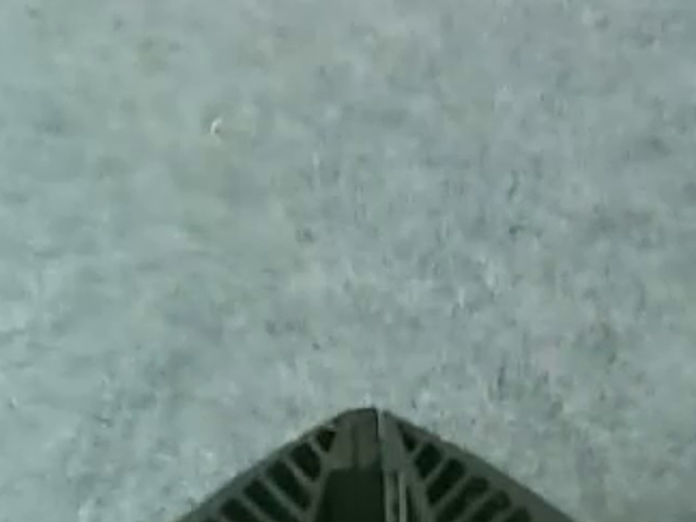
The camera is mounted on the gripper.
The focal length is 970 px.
Nearer to camera: the spot at pixel (675, 168), or the spot at pixel (203, 385)?
(a) the spot at pixel (675, 168)
(b) the spot at pixel (203, 385)
(b) the spot at pixel (203, 385)
At what distance from the camera does the spot at pixel (499, 37) appear?
(a) 26.6 centimeters
(b) 39.8 centimeters
(c) 17.8 centimeters
(d) 12.0 centimeters
(b) 39.8 centimeters
how far is the spot at pixel (203, 385) from the spot at pixel (106, 222) in real life
(a) 1.8 centimeters
(b) 0.9 centimeters
(c) 3.8 centimeters
(d) 8.0 centimeters
(d) 8.0 centimeters
